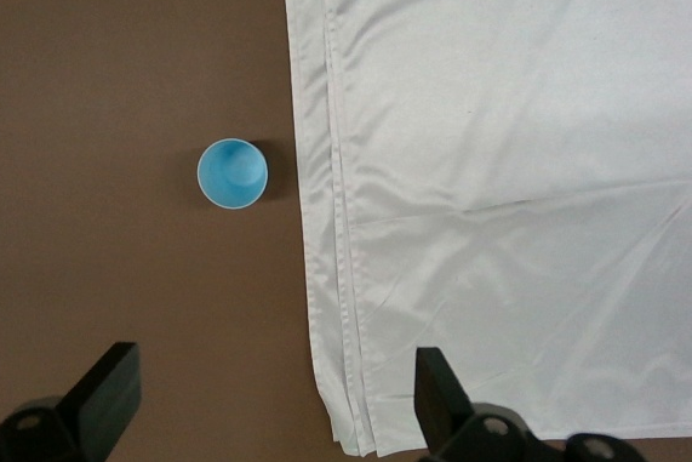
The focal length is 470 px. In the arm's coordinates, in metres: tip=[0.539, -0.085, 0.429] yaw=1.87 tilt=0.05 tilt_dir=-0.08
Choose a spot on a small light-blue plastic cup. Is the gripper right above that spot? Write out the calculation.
Small light-blue plastic cup: at (233, 174)
Going straight down, the gripper lands at: (306, 193)
Offset right in the image ≈ -0.092 m
Offset up in the image ≈ 0.027 m
Image right, in the arm's axes = (cos(yaw), sin(yaw)) = (cos(1.87), sin(1.87)) = (-0.295, 0.956)
Image up, in the arm's axes = (-sin(yaw), cos(yaw)) = (-0.956, -0.295)
Move = offset right × image right + offset up × image up = -0.092 × (-0.295, 0.956) + 0.027 × (-0.956, -0.295) = (0.001, -0.096) m
Target = tip + move = (0.539, -0.085) + (0.001, -0.096) = (0.540, -0.181) m
Distance to move = √(0.001² + (-0.096)²) = 0.096 m
Lined up (within 0.02 m)? 0.096 ≥ 0.02, so no
